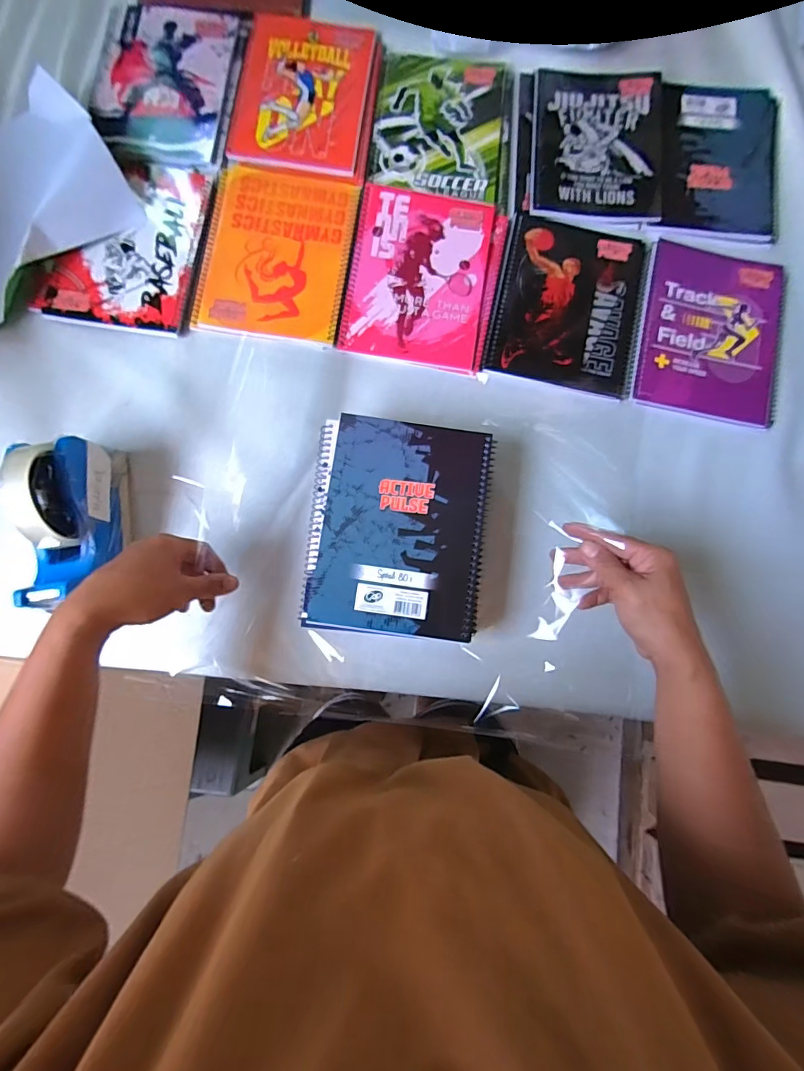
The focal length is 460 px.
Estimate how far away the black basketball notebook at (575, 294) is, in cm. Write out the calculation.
Opposite edges: (586, 229), (551, 384)
True size ≈ 17.6 cm
Size in the image = √((586 - 551)² + (384 - 229)²) = 159 px
Distance = focal length × true size / size in the image = 460 × 17.6 / 159 = 50.9 cm
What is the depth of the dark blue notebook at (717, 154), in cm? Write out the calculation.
Opposite edges: (717, 87), (717, 238)
True size ≈ 17.4 cm
Size in the image = 238 - 87 = 151 px
Distance = focal length × true size / size in the image = 460 × 17.4 / 151 = 53.0 cm
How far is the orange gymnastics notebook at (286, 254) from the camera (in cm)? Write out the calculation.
Opposite edges: (292, 172), (260, 336)
True size ≈ 18.4 cm
Size in the image = √((292 - 260)² + (336 - 172)²) = 167 px
Distance = focal length × true size / size in the image = 460 × 18.4 / 167 = 50.7 cm
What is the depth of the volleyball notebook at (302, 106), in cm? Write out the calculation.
Opposite edges: (314, 20), (289, 169)
True size ≈ 17.7 cm
Size in the image = √((314 - 289)² + (169 - 20)²) = 151 px
Distance = focal length × true size / size in the image = 460 × 17.7 / 151 = 53.9 cm
